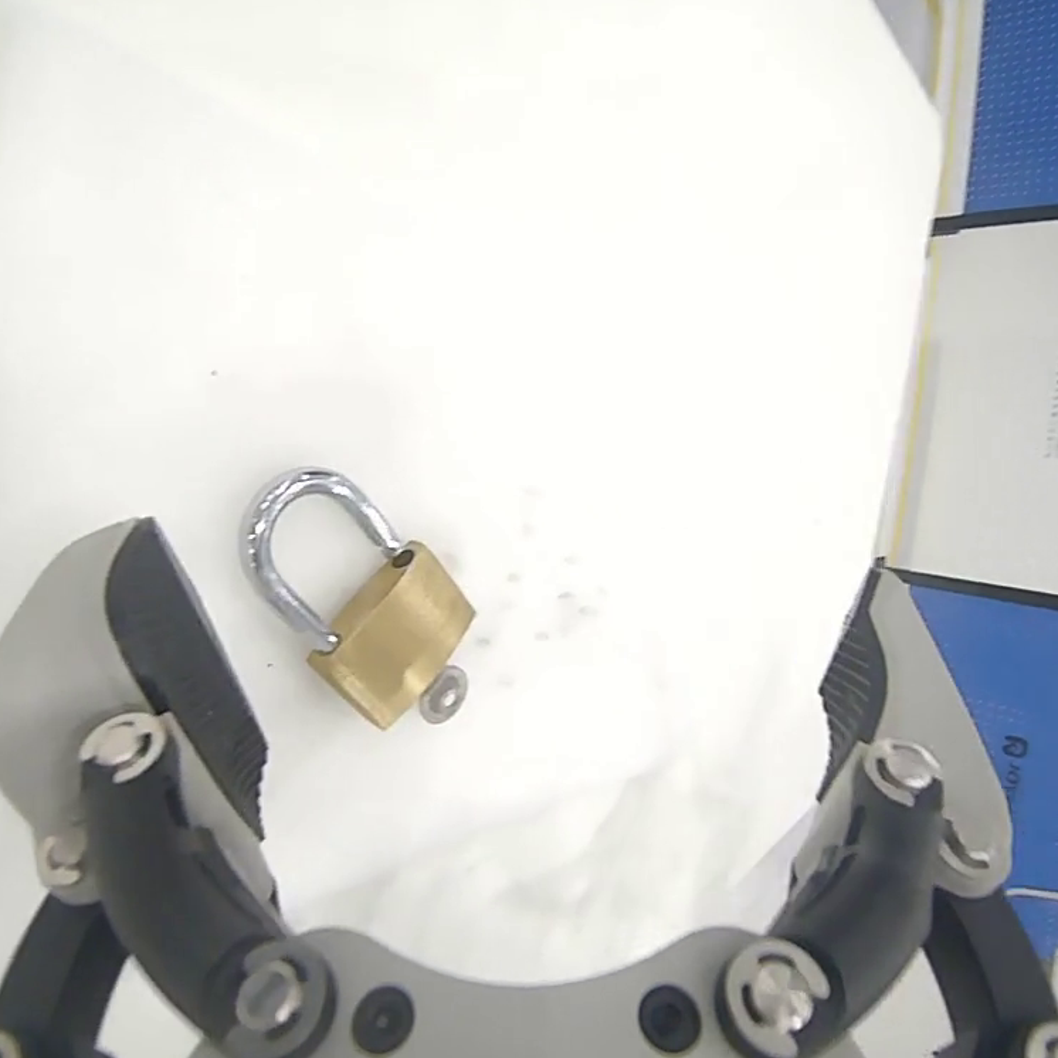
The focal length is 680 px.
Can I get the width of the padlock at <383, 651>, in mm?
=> 41 mm.
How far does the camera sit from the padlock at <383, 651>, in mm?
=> 186 mm.
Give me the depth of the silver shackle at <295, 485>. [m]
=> 0.17 m.
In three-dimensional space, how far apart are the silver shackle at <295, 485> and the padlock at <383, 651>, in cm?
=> 5 cm.
